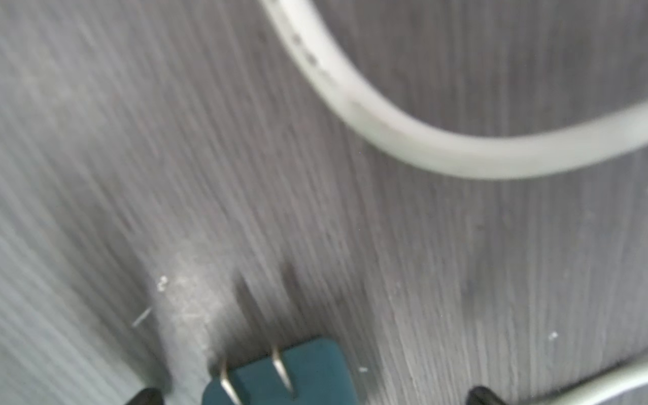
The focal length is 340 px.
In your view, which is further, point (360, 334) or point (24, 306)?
point (360, 334)

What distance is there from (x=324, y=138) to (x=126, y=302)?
0.189ft

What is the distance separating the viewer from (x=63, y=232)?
0.218 feet

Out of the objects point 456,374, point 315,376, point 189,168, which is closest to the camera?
point 189,168

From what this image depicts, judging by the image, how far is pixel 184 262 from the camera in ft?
0.248

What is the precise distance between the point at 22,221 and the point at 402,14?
82mm

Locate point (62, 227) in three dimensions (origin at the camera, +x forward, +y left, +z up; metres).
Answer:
(0.066, 0.053, -0.005)

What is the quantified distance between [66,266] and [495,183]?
10.0 centimetres

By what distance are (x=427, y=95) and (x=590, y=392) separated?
0.467ft

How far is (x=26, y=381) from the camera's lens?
7.9 cm

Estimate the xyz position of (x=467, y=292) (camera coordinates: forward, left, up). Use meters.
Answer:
(0.101, -0.042, -0.025)

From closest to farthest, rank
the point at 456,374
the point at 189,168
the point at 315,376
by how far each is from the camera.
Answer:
the point at 189,168 → the point at 315,376 → the point at 456,374

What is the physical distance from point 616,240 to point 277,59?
11.2 centimetres

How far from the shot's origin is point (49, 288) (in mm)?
71

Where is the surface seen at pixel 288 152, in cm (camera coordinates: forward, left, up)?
(7.1, 0.7, 1.0)

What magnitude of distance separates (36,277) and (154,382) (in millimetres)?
39

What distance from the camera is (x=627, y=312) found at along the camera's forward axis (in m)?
0.125

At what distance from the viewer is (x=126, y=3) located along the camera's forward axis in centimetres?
5.4

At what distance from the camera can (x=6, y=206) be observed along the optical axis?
0.203ft

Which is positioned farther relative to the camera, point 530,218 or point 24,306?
point 530,218

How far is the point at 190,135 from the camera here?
0.065 m

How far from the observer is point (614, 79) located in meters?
0.082
